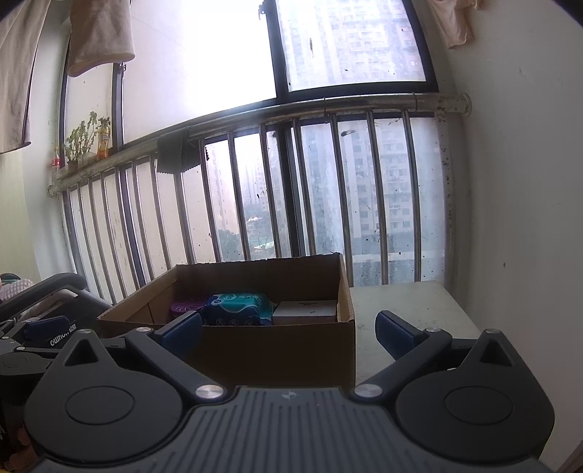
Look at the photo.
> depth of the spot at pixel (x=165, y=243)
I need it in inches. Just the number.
41
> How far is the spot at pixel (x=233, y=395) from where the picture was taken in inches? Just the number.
2
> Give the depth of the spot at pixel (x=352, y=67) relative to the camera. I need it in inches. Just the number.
33
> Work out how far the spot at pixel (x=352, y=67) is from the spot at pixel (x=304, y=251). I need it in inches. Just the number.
30
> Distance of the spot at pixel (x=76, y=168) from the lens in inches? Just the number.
41
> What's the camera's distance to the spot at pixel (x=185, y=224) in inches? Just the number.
40
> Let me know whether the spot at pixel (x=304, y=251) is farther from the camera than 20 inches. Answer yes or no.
Yes.
